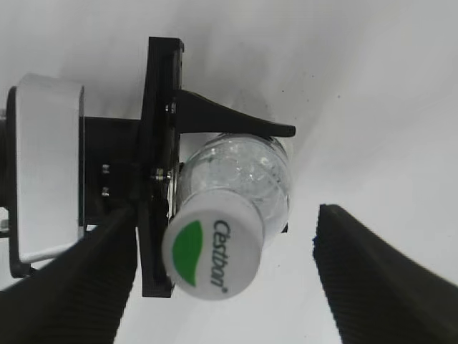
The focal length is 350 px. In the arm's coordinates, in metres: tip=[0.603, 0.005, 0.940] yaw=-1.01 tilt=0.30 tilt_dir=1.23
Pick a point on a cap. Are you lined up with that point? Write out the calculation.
Cap: pixel (221, 276)
Spot straight below the gripper: (227, 232)
Error right in the picture ≈ 0.000 m
Error up in the picture ≈ -0.007 m
Picture right, in the arm's axes = (cos(yaw), sin(yaw)) = (cos(-1.01), sin(-1.01)) = (0.532, -0.847)
Picture up, in the arm's axes = (-sin(yaw), cos(yaw)) = (0.847, 0.532)
Move = error right × picture right + error up × picture up = 0.000 × (0.532, -0.847) + (-0.007) × (0.847, 0.532) = (-0.006, -0.004) m
Target = tip + move = (0.603, 0.005) + (-0.006, -0.004) = (0.597, 0.001) m
Distance to move = √((-0.006)² + (-0.004)²) = 0.007 m
Lined up (within 0.02 m)? 0.007 < 0.02, so yes
